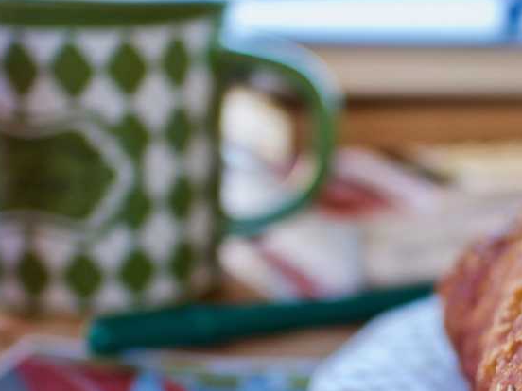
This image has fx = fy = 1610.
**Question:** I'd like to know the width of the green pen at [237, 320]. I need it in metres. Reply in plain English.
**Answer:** To fit around the green pen at [237, 320], the fingers should spread 0.009 m.

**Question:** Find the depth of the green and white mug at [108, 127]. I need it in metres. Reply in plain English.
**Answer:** From the viewpoint of this photo, the green and white mug at [108, 127] is 0.435 m away.

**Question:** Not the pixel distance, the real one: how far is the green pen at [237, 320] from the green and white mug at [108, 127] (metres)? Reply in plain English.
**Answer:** Measured point to point, the green pen at [237, 320] and the green and white mug at [108, 127] are 0.063 m apart.

